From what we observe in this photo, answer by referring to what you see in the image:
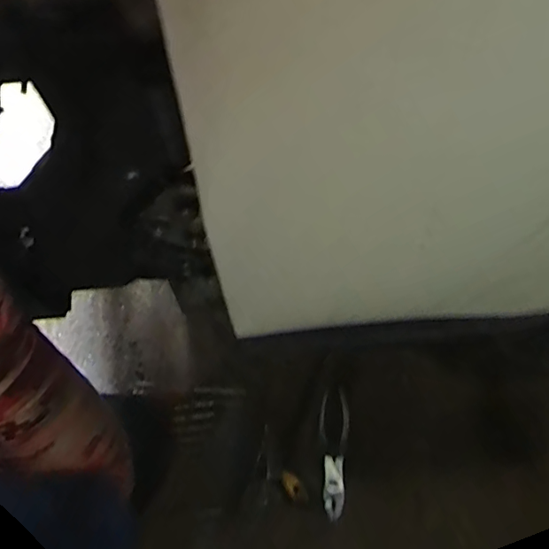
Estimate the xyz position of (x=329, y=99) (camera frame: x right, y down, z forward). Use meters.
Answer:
(0.049, -0.156, 0.444)

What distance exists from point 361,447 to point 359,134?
0.655 meters

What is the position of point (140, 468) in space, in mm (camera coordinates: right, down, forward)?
(-208, 301, 774)

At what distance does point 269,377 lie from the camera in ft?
2.702

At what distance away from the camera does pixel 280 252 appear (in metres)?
0.460

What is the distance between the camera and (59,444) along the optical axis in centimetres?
31.4

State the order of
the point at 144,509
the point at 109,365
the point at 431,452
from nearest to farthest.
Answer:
the point at 431,452 → the point at 144,509 → the point at 109,365

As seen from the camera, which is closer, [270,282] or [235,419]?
[270,282]

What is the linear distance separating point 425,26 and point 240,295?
0.918 feet

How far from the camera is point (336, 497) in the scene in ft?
2.459

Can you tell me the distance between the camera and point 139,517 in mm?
750

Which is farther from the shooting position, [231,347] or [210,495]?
[231,347]

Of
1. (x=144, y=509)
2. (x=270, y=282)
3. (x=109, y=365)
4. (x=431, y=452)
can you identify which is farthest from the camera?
(x=109, y=365)

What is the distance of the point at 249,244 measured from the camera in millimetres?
463

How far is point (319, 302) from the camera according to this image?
0.452 metres

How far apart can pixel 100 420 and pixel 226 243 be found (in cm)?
19.1

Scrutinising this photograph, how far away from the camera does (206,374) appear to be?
2.751ft

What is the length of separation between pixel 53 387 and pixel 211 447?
53.0cm

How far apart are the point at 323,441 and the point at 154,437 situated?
10.43 inches

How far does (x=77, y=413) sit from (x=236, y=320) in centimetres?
16.7

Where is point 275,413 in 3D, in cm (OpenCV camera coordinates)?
(0.2, 22.4, 80.3)

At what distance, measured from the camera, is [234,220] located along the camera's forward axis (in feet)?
1.518

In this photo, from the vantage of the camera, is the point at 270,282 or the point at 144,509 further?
the point at 144,509
